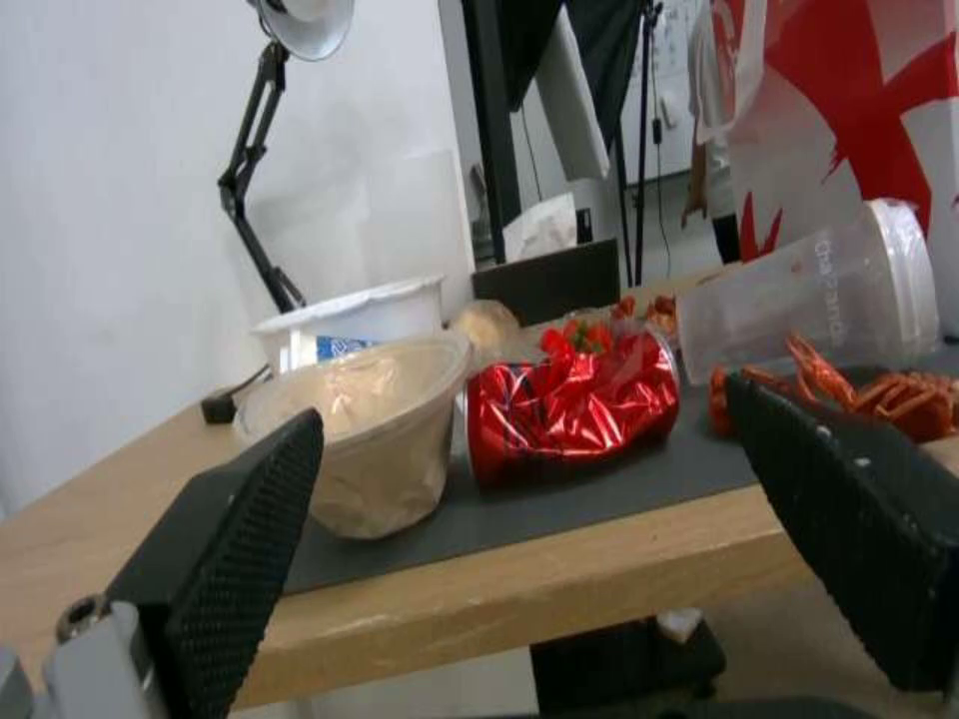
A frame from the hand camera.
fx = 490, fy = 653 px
<question>I need the length of the red foil wrapper near column 574, row 407. (Unit: centimetres) Roughly is fine. Number only.</question>
<answer>13</answer>
<question>Estimate the distance between the camera and the red foil wrapper near column 574, row 407. (Unit: centimetres) Roughly is fine. Number only.</question>
<answer>30</answer>
